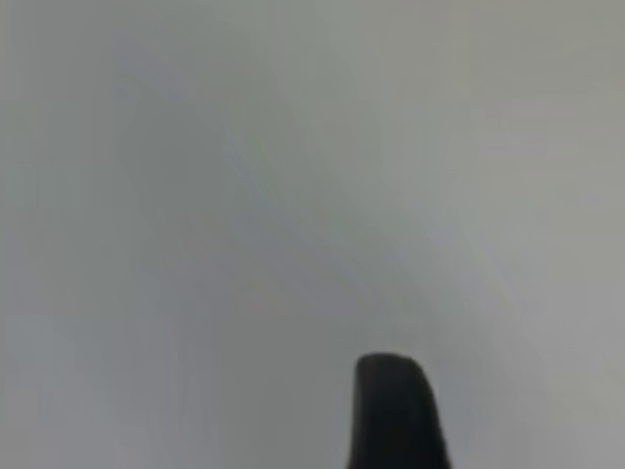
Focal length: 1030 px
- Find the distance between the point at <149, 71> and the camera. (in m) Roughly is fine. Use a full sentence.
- Relative to the camera, the point at <149, 71> sits at a depth of 0.44 m.
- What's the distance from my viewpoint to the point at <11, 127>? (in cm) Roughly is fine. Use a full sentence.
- The range from the camera to the point at <11, 127> is 45 cm.
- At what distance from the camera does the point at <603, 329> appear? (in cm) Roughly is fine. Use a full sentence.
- In this image, the depth of the point at <603, 329> is roughly 42 cm.
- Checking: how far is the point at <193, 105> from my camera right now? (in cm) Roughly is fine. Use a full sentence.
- The range from the camera to the point at <193, 105> is 44 cm.
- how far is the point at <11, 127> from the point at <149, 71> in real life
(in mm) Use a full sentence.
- The distance of the point at <149, 71> from the point at <11, 127> is about 67 mm.
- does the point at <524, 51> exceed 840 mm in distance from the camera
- No.
